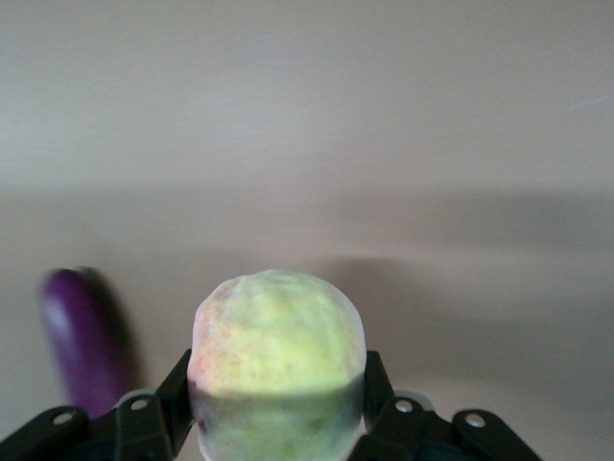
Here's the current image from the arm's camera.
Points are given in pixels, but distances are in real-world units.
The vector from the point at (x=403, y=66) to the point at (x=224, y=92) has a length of 0.106 m.
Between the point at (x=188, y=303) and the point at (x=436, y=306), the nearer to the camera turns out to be the point at (x=436, y=306).
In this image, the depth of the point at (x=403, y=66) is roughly 0.199 m.
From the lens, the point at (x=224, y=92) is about 0.225 m away.
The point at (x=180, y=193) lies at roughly 0.243 m from the camera.
